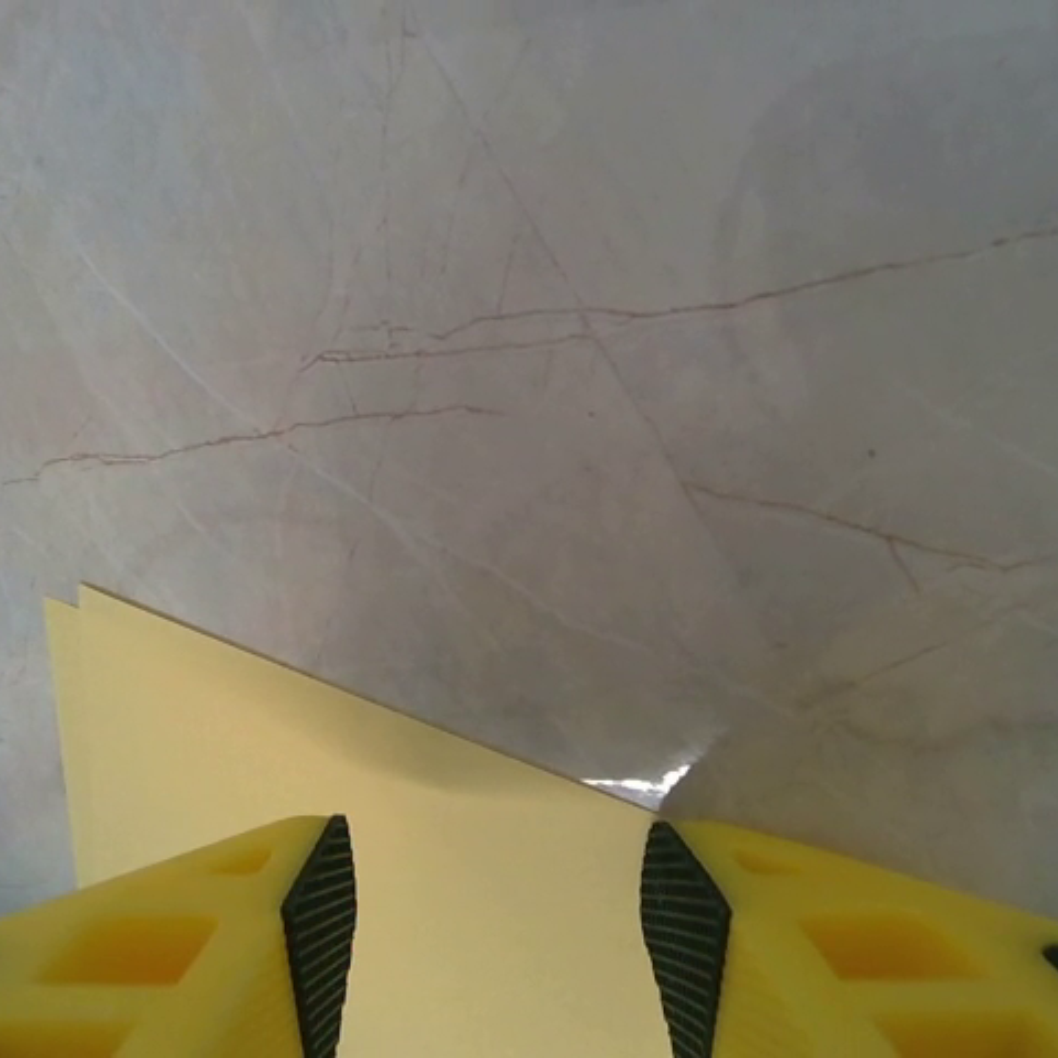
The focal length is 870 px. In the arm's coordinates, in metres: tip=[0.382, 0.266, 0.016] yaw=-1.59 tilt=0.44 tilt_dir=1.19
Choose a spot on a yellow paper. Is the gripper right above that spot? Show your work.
Yellow paper: at (497, 946)
Spot straight below the gripper: (523, 827)
Offset right in the image ≈ -0.004 m
Offset up in the image ≈ -0.019 m
Image right, in the arm's axes = (cos(yaw), sin(yaw)) = (cos(-1.59), sin(-1.59)) = (-0.019, -1.000)
Image up, in the arm's axes = (-sin(yaw), cos(yaw)) = (1.000, -0.019)
Move = offset right × image right + offset up × image up = -0.004 × (-0.019, -1.000) + (-0.019) × (1.000, -0.019) = (-0.019, 0.004) m
Goal = tip + move = (0.382, 0.266) + (-0.019, 0.004) = (0.363, 0.270) m
Length of the move = √((-0.019)² + 0.004²) = 0.019 m
Lined up (within 0.02 m)? 0.019 < 0.02, so yes
